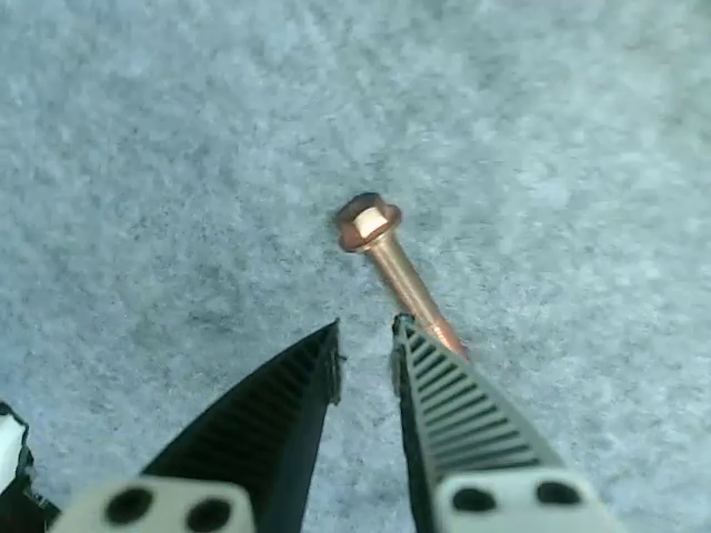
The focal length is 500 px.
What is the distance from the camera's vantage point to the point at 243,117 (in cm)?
14.8

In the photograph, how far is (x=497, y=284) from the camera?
0.16 m

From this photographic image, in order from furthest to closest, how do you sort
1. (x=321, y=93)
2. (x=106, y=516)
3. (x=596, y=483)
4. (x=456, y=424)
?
(x=596, y=483), (x=321, y=93), (x=456, y=424), (x=106, y=516)

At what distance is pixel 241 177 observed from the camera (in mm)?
156

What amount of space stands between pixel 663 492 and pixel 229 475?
176 millimetres

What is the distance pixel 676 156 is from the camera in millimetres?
136

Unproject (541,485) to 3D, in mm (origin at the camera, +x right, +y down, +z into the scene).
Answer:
(28, 34, 77)

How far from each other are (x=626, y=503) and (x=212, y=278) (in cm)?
17.6

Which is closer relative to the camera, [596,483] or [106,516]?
[106,516]

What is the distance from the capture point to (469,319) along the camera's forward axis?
16.6cm

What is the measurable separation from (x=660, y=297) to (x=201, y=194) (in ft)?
0.48

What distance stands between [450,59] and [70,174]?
0.409 feet

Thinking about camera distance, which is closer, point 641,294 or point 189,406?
point 641,294

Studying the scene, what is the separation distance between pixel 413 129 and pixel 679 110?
6.9 cm

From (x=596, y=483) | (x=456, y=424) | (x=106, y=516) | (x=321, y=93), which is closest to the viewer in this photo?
(x=106, y=516)

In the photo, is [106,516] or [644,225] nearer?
[106,516]

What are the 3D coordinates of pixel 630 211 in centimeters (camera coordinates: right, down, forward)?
(7.8, -1.5, 14.4)

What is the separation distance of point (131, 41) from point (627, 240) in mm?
154

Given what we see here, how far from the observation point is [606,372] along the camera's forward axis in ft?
0.55

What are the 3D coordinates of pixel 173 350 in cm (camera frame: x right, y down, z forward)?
(-6.9, 3.2, 19.1)

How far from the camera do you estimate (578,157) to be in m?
0.14

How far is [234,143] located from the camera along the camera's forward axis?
15.2cm

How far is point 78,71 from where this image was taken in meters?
0.15
